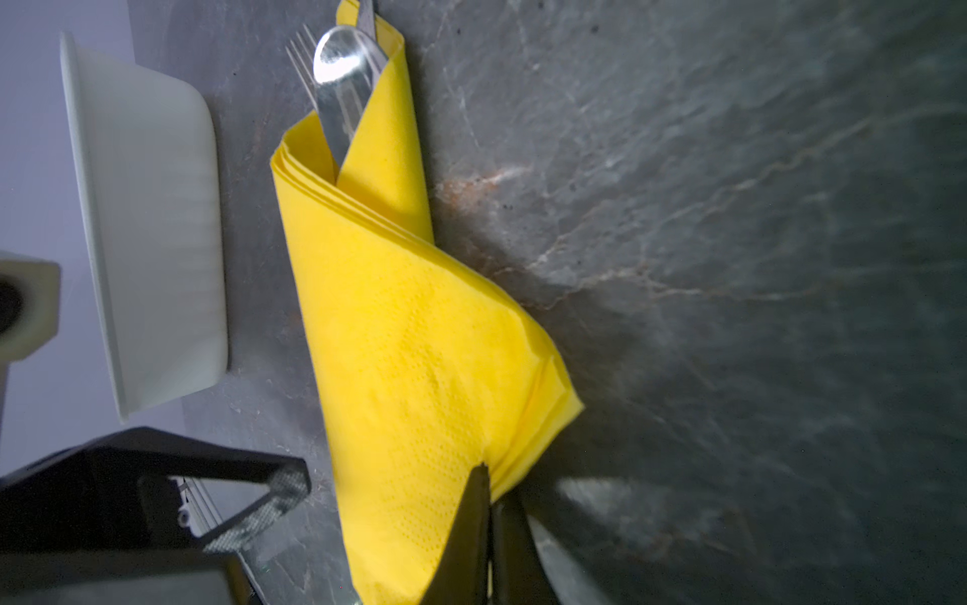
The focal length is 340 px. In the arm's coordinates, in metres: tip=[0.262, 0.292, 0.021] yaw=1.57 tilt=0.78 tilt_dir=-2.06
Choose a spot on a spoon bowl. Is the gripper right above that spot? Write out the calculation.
Spoon bowl: pixel (341, 69)
Where the gripper would land: (502, 470)
Offset right in the image ≈ -0.050 m
Offset up in the image ≈ 0.112 m
Image right, in the arm's axes = (cos(yaw), sin(yaw)) = (cos(1.57), sin(1.57)) = (0.001, 1.000)
Image up, in the arm's axes = (-sin(yaw), cos(yaw)) = (-1.000, 0.001)
Move = offset right · image right + offset up · image up = -0.050 · (0.001, 1.000) + 0.112 · (-1.000, 0.001) = (-0.112, -0.050) m
Goal = tip + move = (0.262, 0.292) + (-0.112, -0.050) = (0.150, 0.242) m
Distance to move = √((-0.112)² + (-0.050)²) = 0.123 m
Lined up (within 0.02 m)? 0.123 ≥ 0.02, so no
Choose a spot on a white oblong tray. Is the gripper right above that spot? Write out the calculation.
White oblong tray: pixel (152, 210)
Where the gripper would land: (502, 470)
Offset right in the image ≈ -0.253 m
Offset up in the image ≈ 0.082 m
Image right, in the arm's axes = (cos(yaw), sin(yaw)) = (cos(1.57), sin(1.57)) = (0.001, 1.000)
Image up, in the arm's axes = (-sin(yaw), cos(yaw)) = (-1.000, 0.001)
Move = offset right · image right + offset up · image up = -0.253 · (0.001, 1.000) + 0.082 · (-1.000, 0.001) = (-0.082, -0.253) m
Goal = tip + move = (0.262, 0.292) + (-0.082, -0.253) = (0.180, 0.039) m
Distance to move = √((-0.082)² + (-0.253)²) = 0.266 m
Lined up (within 0.02 m)? 0.266 ≥ 0.02, so no
